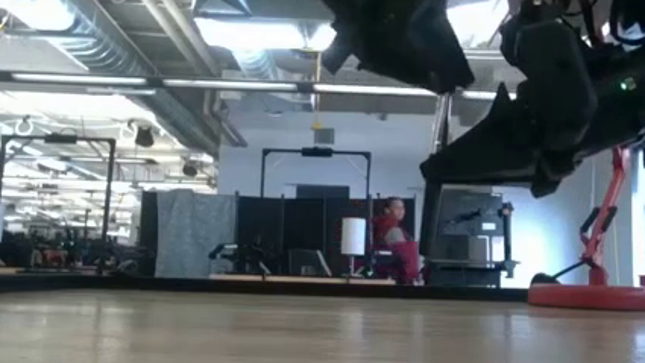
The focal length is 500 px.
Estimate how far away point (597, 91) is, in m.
0.307
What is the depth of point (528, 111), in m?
0.304
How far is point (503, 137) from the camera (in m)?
0.330
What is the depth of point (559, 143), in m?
0.268
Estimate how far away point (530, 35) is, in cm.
25.8
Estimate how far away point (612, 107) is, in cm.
30.5
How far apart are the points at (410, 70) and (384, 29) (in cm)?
3.8
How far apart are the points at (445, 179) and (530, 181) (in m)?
0.060
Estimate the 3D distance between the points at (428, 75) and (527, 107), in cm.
10.8
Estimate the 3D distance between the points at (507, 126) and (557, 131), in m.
0.079
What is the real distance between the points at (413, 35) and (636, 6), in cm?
14.0
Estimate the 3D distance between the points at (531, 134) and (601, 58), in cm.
7.3
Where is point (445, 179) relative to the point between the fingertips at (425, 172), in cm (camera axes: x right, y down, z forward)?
1.4, 0.6, 0.0
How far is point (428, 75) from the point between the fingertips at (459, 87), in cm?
2.6
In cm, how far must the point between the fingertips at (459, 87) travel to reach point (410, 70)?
4.0
